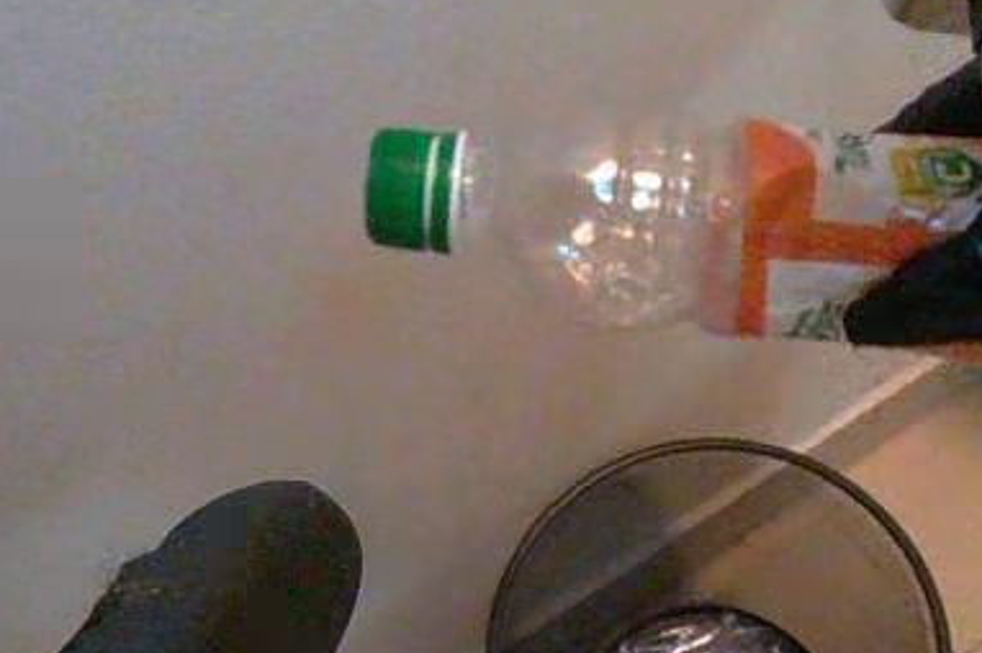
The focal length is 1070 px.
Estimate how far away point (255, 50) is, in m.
0.323
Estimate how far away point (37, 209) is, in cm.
32.3
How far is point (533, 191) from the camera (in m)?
0.258
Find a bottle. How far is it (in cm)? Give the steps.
Pixel: (757, 227)
Opposite edges: (722, 331), (731, 126)
Apparent size = sqrt((731 - 722)^2 + (331 - 126)^2) = 205 px
Real size: about 4.8 cm
Distance from the camera = focal length * real size / apparent size = 1070 * 4.8 / 205 = 25.1 cm
